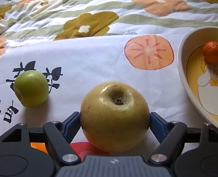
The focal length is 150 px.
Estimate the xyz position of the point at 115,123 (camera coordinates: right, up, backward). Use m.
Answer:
(0.004, -0.025, -0.107)

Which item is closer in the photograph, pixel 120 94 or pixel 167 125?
pixel 167 125

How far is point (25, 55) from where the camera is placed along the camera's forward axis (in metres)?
0.274

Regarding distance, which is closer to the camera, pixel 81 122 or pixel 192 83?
pixel 81 122

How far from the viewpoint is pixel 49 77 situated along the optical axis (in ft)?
0.763

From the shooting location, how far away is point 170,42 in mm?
236

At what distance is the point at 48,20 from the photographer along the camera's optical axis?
2.288ft

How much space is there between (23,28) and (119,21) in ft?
1.813

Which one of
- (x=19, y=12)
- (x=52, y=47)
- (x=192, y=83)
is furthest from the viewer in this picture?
(x=19, y=12)

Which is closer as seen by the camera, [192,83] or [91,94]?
[91,94]

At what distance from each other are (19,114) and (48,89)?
64mm

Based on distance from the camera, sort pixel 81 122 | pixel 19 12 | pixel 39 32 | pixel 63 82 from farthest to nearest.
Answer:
pixel 19 12 → pixel 39 32 → pixel 63 82 → pixel 81 122

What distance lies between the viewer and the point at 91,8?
66.1cm

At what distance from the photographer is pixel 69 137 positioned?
0.104 meters

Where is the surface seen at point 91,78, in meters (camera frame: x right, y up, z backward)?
(-0.026, 0.015, -0.219)

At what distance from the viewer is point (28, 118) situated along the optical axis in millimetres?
198

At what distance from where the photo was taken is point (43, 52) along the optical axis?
0.269 meters

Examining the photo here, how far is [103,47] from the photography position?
0.251m

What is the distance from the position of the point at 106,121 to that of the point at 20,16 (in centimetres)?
99.9

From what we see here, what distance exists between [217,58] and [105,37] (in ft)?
0.636

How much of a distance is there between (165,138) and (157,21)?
583 mm

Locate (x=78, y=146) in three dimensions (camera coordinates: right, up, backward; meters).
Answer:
(-0.037, -0.069, -0.170)

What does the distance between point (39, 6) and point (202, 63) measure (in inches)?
36.84
